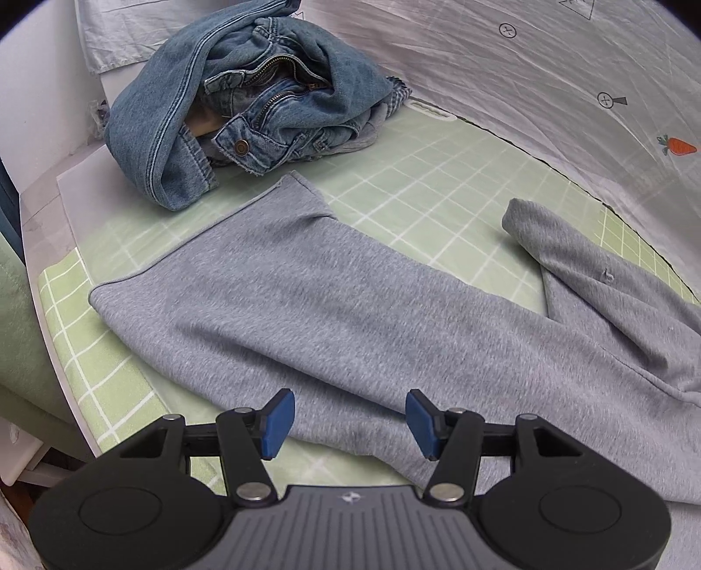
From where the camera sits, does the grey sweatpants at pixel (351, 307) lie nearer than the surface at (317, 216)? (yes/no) yes
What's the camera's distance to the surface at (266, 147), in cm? 26.9 centimetres
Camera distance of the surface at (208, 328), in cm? 22.2 centimetres
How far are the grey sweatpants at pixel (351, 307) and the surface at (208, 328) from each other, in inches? 4.2 inches
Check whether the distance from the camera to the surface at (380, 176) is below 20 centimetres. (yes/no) no
